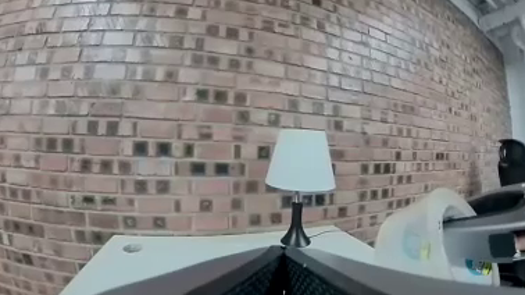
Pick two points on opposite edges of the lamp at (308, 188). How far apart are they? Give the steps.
Physical size ≈ 16.6 cm
Opposite edges: (275, 188), (334, 188)
Size in the image = 334 - 275 = 59 px
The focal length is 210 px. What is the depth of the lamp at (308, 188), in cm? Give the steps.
Depth = focal length × physical size / size in the image = 210 × 16.6 / 59 = 59.1 cm
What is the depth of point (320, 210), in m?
0.786
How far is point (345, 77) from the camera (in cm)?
84.2
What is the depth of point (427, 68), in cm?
106.1
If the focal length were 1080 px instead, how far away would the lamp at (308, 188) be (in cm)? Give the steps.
Depth = focal length × physical size / size in the image = 1080 × 16.6 / 59 = 303.9 cm
